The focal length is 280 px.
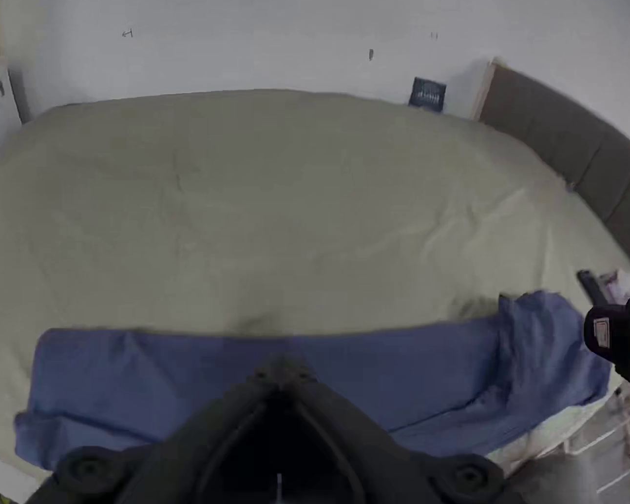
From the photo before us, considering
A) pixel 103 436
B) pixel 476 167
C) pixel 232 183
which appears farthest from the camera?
pixel 476 167

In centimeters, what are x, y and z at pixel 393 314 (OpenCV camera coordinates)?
(8.9, 7.0, 29.8)

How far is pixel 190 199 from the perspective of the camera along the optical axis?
37.8cm

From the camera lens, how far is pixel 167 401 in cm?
19.2

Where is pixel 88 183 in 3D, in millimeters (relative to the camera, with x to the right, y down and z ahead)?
(-408, -125, 377)

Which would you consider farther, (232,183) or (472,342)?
(232,183)

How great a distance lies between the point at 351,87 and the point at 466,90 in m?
0.588

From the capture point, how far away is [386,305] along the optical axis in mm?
305

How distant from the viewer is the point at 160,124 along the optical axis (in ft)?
1.928

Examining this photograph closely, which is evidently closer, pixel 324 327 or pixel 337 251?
pixel 324 327

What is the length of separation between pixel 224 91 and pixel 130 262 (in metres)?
0.853

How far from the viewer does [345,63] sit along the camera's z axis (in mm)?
940

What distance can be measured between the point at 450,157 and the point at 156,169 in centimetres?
67.4

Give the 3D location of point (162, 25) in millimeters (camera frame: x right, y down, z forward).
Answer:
(-548, -854, 690)

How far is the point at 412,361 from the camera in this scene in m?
0.250

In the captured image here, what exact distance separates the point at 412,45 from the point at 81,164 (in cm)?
123.3

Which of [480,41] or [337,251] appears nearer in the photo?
[337,251]

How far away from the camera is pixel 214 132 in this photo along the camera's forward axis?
559mm

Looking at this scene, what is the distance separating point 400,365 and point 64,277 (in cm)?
40.3

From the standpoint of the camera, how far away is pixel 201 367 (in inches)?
8.72

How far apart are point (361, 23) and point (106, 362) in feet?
4.050

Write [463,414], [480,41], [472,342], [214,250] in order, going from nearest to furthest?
[463,414] < [472,342] < [214,250] < [480,41]

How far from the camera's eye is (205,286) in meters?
0.285
